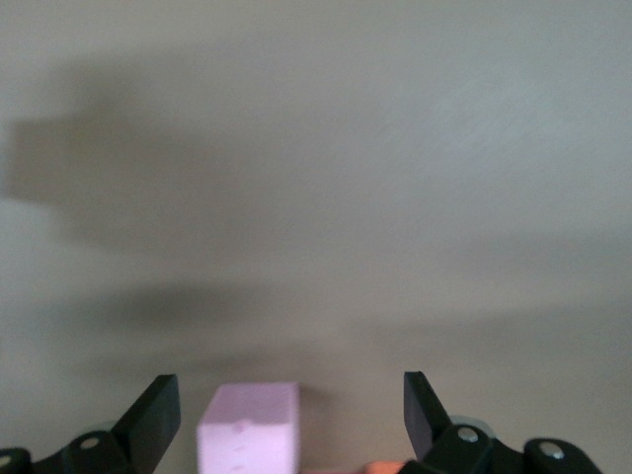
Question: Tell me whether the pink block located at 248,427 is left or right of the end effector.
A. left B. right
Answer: A. left

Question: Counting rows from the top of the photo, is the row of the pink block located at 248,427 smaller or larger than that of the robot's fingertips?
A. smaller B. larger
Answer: B. larger

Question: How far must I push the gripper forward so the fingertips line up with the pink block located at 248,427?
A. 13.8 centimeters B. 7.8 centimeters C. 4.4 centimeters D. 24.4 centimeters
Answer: B. 7.8 centimeters

